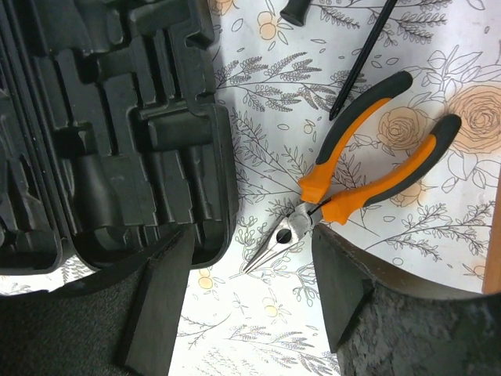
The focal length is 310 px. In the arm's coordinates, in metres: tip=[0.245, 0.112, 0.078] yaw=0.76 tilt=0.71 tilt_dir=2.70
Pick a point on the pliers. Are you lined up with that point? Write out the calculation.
Pliers: pixel (337, 207)
Where the gripper would land if lowered vertically: (283, 196)
Offset right in the image ≈ 0.037 m
Offset up in the image ≈ 0.000 m
Image right, in the arm's axes = (cos(yaw), sin(yaw)) = (cos(0.76), sin(0.76)) = (0.725, 0.689)
Image up, in the arm's axes = (-sin(yaw), cos(yaw)) = (-0.689, 0.725)
Move = offset right × image right + offset up × image up = 0.037 × (0.725, 0.689) + 0.000 × (-0.689, 0.725) = (0.027, 0.025) m
Goal = tip + move = (0.245, 0.112) + (0.027, 0.025) = (0.272, 0.137) m
Distance to move = √(0.027² + 0.025²) = 0.037 m
Lined up (within 0.02 m)? 0.037 ≥ 0.02, so no
